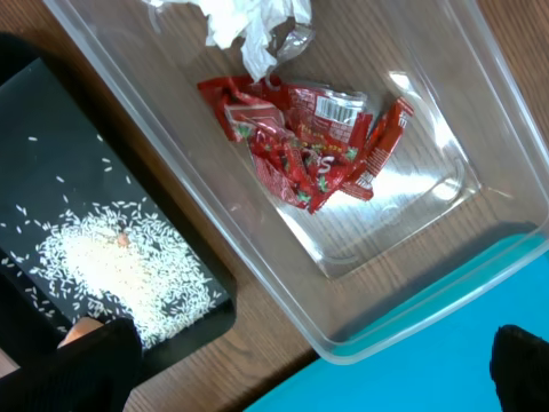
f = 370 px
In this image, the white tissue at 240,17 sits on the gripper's left.
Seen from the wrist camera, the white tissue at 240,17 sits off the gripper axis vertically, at 77 mm up.
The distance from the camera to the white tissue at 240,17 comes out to 238 mm.
